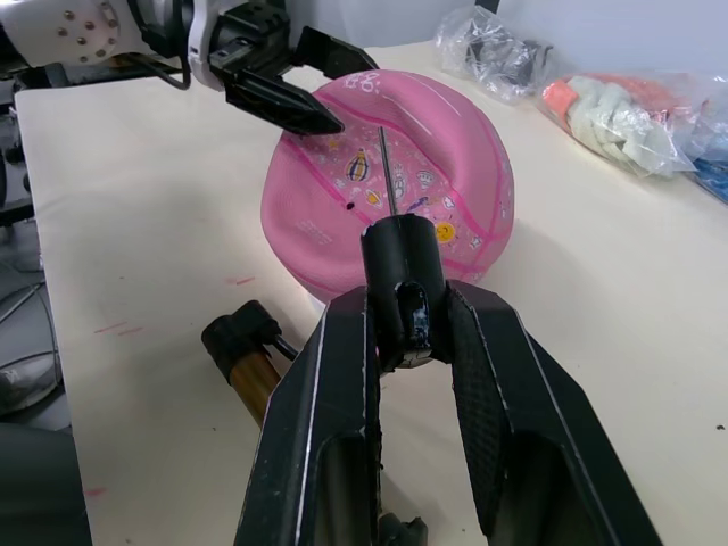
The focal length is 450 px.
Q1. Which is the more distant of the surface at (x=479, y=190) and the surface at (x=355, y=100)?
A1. the surface at (x=355, y=100)

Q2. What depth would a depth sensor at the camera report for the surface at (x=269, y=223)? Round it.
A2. 28 cm

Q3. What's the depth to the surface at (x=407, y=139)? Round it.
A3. 27 cm

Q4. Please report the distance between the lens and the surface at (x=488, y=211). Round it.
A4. 24 cm

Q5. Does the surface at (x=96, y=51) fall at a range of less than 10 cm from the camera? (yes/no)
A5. no

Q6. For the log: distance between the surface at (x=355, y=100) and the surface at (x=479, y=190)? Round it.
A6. 11 cm

